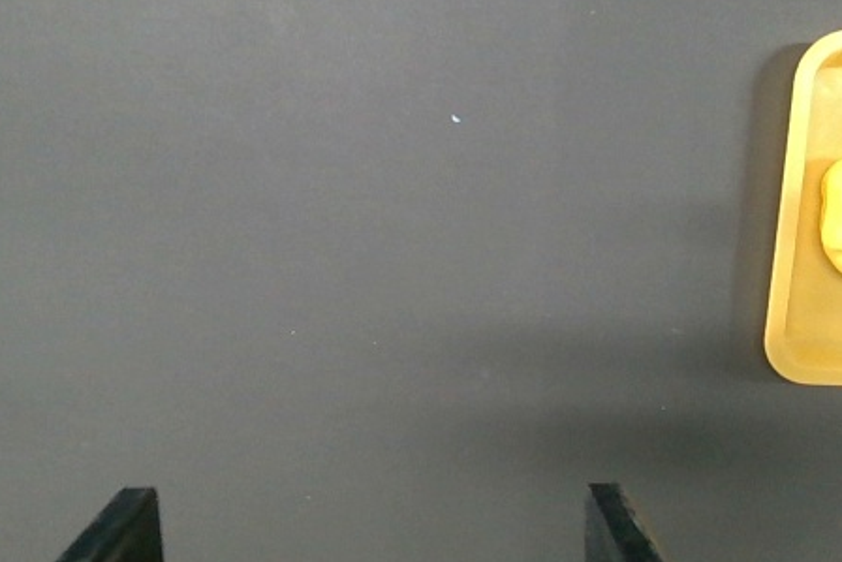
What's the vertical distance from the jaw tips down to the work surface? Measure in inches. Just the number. 16.6
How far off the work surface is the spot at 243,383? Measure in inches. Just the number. 0.0
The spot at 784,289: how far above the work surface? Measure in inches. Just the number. 0.9
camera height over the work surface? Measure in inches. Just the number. 22.6
